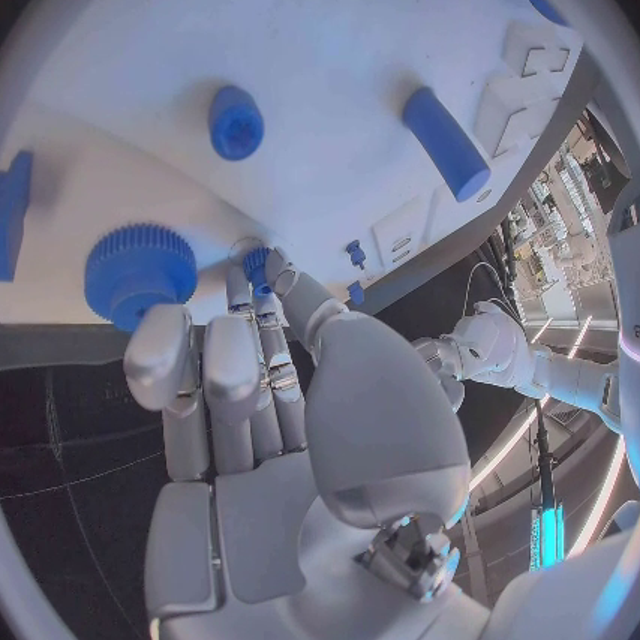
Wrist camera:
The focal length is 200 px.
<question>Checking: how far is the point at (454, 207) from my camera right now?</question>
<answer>about 7.3 inches</answer>
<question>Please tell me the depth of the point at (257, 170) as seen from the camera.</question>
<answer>about 2.5 inches</answer>
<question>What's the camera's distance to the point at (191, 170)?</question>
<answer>about 2.0 inches</answer>
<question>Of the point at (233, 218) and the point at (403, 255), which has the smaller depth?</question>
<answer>the point at (233, 218)</answer>
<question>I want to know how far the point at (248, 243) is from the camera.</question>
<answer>about 4.5 inches</answer>
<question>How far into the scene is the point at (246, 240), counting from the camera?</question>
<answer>about 4.4 inches</answer>
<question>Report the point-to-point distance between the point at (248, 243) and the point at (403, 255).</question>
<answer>about 8.0 inches</answer>
